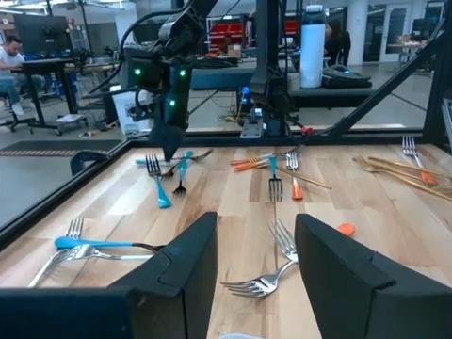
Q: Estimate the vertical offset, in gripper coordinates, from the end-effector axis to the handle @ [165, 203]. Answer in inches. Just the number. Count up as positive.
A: -6.3
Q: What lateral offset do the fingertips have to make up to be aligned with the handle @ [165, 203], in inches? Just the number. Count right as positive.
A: -4.5
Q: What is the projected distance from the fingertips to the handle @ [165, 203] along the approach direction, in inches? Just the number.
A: 13.7
